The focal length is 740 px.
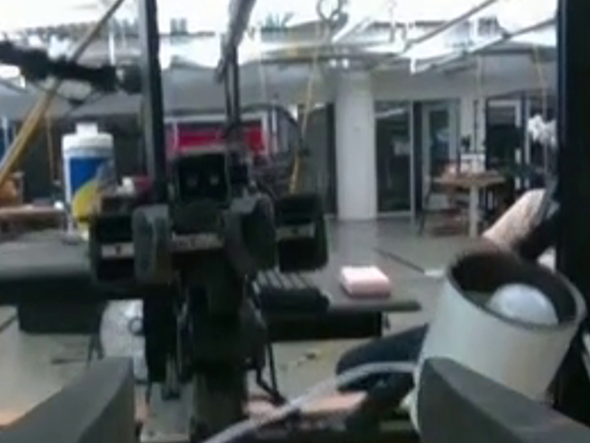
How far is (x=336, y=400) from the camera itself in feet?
2.561

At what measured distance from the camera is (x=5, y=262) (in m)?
1.058

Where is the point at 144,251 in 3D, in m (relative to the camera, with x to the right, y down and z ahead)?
(-0.114, 0.022, 0.543)

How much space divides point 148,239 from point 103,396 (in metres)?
0.463

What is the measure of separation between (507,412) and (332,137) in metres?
4.167

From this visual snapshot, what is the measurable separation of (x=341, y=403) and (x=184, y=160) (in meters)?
0.334

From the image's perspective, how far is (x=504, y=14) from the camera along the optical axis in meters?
4.207

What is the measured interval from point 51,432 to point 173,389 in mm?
747

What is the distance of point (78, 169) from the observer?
1358mm

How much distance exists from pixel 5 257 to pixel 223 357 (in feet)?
1.812

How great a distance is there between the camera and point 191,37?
3770 millimetres

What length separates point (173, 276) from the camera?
56.9 cm

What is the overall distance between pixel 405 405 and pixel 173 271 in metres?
0.295

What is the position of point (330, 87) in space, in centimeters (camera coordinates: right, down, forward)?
(18.3, -74.3, 419.5)

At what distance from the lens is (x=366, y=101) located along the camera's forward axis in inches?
166.80

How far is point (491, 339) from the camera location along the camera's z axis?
0.555 meters

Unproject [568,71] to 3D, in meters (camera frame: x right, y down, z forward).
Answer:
(0.245, -0.135, 0.704)

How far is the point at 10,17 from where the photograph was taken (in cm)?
395.2
